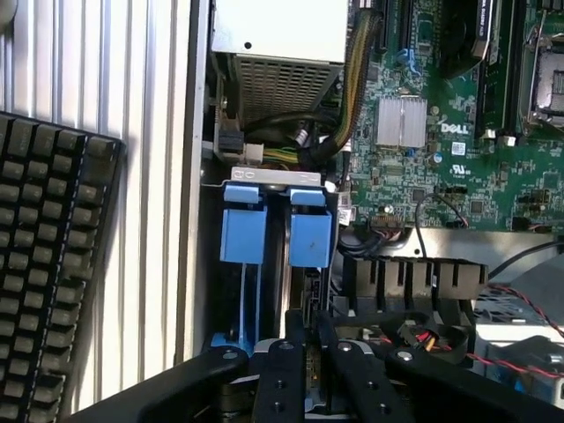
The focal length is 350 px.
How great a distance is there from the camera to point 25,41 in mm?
309

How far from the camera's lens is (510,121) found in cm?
31.6

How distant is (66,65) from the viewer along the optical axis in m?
0.313

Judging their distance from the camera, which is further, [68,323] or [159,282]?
[159,282]

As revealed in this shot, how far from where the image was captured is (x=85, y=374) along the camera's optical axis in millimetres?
327

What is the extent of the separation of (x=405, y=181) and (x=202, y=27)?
230mm

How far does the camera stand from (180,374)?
92 mm

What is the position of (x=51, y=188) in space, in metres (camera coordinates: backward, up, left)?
(-0.281, 0.022, 0.188)

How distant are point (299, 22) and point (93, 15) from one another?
0.254 m

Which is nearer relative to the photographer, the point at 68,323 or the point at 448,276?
the point at 448,276

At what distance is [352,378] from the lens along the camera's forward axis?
0.289ft

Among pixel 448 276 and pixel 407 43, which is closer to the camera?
pixel 448 276

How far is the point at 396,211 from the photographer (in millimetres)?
320

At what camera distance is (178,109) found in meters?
0.323

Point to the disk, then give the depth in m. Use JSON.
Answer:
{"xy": [309, 233], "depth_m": 0.175}

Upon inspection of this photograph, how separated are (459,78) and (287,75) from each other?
21.9 centimetres

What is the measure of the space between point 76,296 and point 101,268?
0.039m

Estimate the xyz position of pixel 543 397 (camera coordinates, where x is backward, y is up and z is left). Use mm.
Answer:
(-195, -103, -149)

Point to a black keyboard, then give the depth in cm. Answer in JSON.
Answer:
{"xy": [44, 264], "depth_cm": 28.9}
